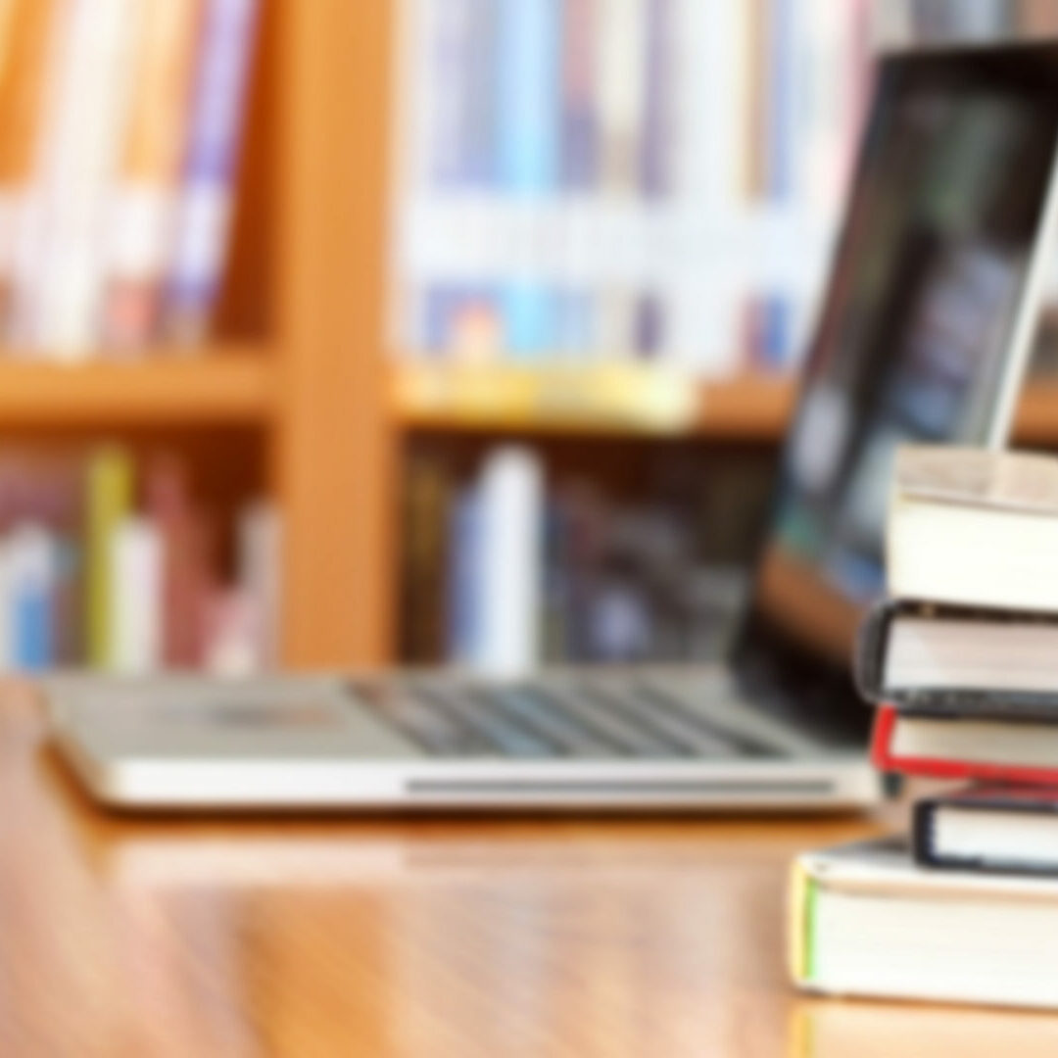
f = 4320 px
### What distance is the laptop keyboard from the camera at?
Its depth is about 129 centimetres.

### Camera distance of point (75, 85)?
The depth is 183 centimetres.

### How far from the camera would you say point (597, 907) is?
The camera is 114 centimetres from point (597, 907).

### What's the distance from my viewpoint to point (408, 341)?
187 centimetres from the camera.

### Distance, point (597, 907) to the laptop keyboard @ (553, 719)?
Close to 16 centimetres.

